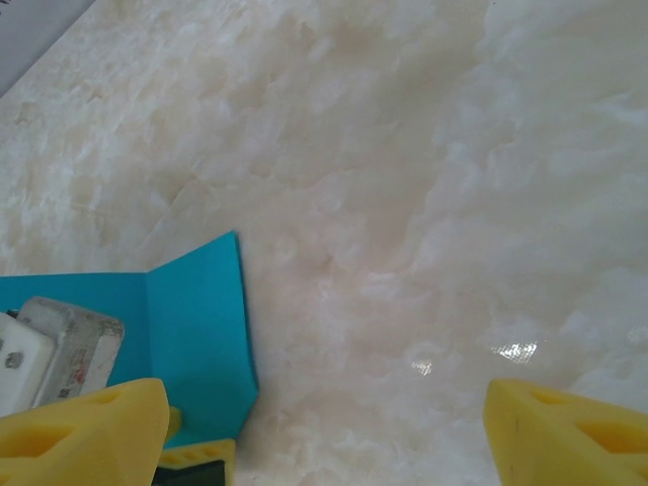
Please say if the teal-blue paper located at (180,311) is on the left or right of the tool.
Left, I think.
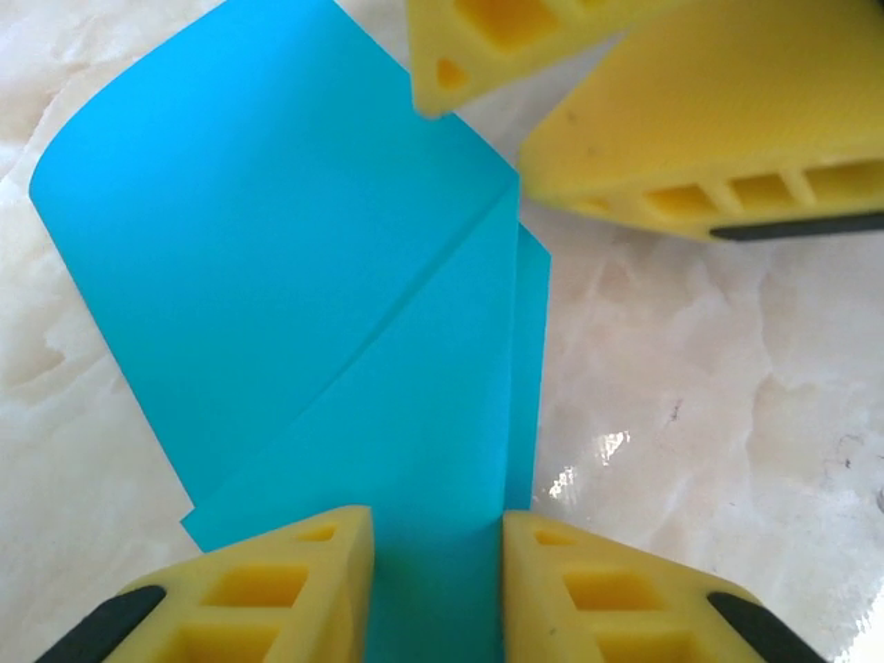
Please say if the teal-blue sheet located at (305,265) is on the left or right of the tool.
Left, I think.
